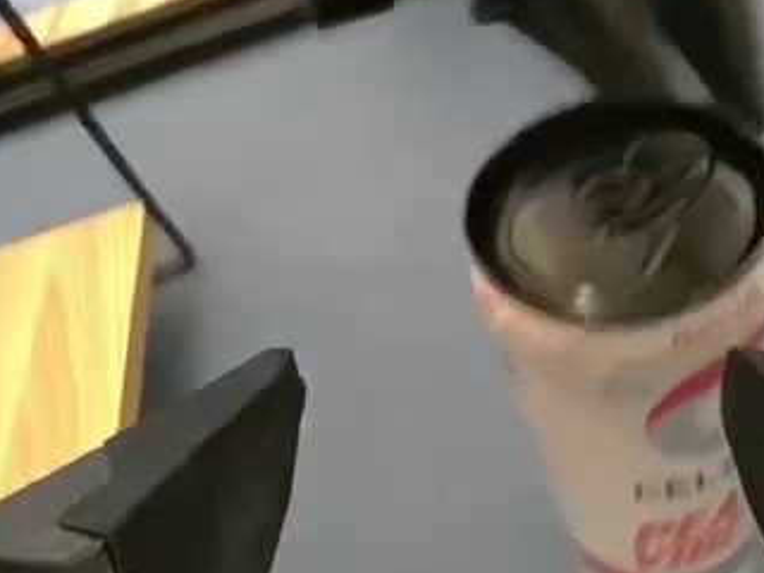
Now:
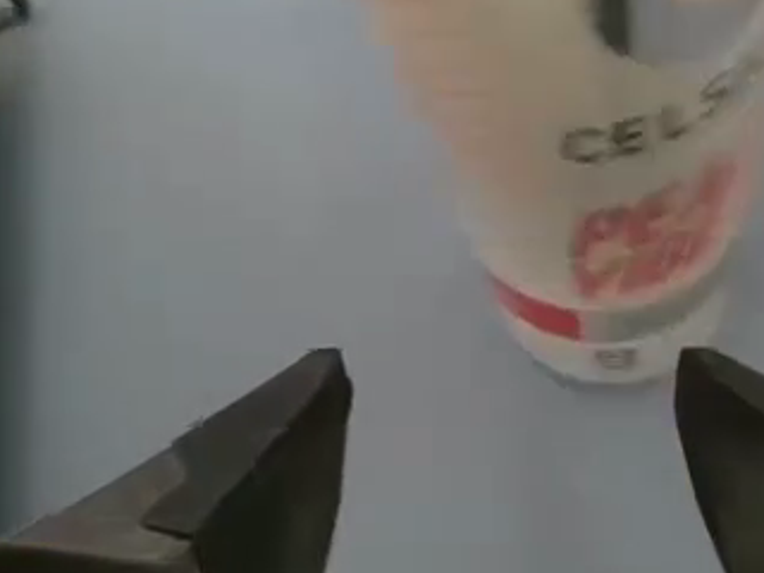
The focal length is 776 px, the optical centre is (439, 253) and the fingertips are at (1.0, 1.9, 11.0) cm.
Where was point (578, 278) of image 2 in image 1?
[640, 558]
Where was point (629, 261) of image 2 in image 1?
[674, 549]
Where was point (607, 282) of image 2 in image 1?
[660, 561]
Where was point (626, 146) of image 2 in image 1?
[674, 493]
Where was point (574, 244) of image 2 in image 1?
[637, 540]
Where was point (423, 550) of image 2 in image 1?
out of view
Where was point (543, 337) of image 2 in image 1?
out of view
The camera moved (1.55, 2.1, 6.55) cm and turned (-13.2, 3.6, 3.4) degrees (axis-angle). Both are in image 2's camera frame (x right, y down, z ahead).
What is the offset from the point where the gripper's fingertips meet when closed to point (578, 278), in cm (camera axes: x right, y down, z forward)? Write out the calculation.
In image 1: (640, 558)
Lens distortion: small
With the camera's turn undone = (640, 558) rotated by (13.2, -3.6, -3.4) degrees = (590, 353)
Parallax in y = 353 - 278 = 75 px
Pixels from centre = 353 - 253 = 100 px
Depth = (focal length × move down - pixels from centre × move ahead) / parallax = (776 × 2.1 - 100 × 6.55) / 75 = (1629.6 - 655) / 75 = 974.6 / 75 = 13.0 cm
Right of the camera = (x - centre x) × depth / focal length = (578 - 439) × 13.0 / 776 = 2.3 cm
Down from the camera = (y - centre y) × depth / focal length = (278 - 253) × 13.0 / 776 = 0.4 cm
Offset = (right, down, depth) - fingertips = (2.3, 0.4, 13.0) - (1.0, 1.9, 11.0) = (1.3, -1.5, 2.0) cm
Between the fingers? no
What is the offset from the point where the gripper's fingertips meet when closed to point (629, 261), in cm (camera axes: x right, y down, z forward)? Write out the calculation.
In image 1: (674, 549)
Lens distortion: small
With the camera's turn undone = (674, 549) rotated by (13.2, -3.6, -3.4) degrees = (621, 343)
Parallax in y = 343 - 261 = 82 px
Pixels from centre = 343 - 253 = 90 px
Depth = (focal length × move down - pixels from centre × move ahead) / parallax = (776 × 2.1 - 90 × 6.55) / 82 = (1629.6 - 589.5) / 82 = 1040.1 / 82 = 12.7 cm
Right of the camera = (x - centre x) × depth / focal length = (629 - 439) × 12.7 / 776 = 3.1 cm
Down from the camera = (y - centre y) × depth / focal length = (261 - 253) × 12.7 / 776 = 0.1 cm
Offset = (right, down, depth) - fingertips = (3.1, 0.1, 12.7) - (1.0, 1.9, 11.0) = (2.1, -1.8, 1.7) cm
Between the fingers? no
